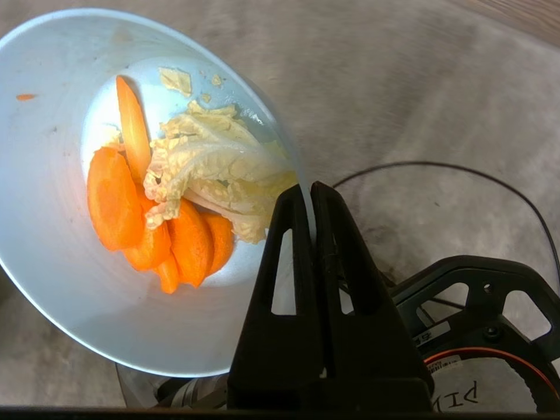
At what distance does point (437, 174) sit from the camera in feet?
2.230

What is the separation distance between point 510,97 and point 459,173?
0.490 ft

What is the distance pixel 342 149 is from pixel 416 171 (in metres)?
0.139

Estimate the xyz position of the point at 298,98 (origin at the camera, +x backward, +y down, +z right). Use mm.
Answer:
(-679, -202, 33)

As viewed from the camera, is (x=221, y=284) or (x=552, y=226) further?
(x=552, y=226)

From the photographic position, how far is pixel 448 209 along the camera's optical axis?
69.3 centimetres

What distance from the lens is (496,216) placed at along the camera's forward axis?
2.255 feet

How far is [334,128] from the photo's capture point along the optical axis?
682 mm

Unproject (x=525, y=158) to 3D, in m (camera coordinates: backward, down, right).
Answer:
(-0.659, -0.090, 0.433)

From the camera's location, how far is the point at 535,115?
2.095ft

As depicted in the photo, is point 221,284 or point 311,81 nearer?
point 221,284

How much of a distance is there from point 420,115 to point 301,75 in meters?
0.222

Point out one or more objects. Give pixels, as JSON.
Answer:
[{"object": "dish", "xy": [96, 192]}]

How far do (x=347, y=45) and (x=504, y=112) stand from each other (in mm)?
294

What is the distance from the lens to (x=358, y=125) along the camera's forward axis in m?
0.675

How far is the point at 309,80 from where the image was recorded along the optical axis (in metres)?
0.666

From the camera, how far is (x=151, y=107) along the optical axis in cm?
13.8

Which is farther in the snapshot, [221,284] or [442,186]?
[442,186]
